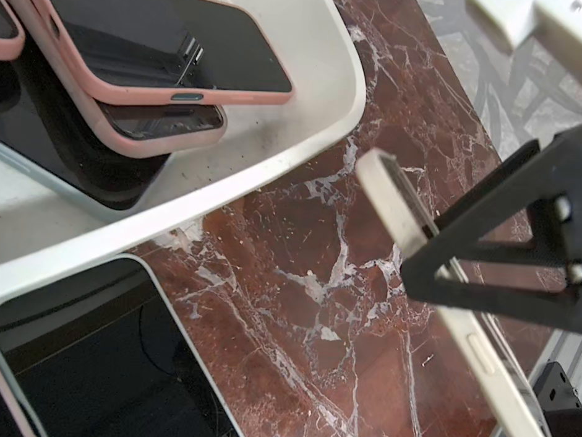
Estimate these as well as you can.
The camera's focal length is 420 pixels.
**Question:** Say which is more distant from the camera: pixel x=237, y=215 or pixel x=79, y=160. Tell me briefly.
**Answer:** Pixel x=237, y=215 is further away.

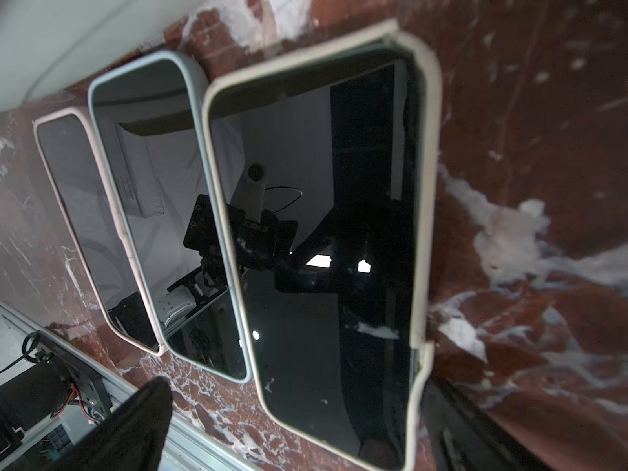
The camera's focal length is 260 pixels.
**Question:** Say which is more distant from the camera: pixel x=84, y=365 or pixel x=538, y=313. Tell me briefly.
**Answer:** Pixel x=84, y=365 is further away.

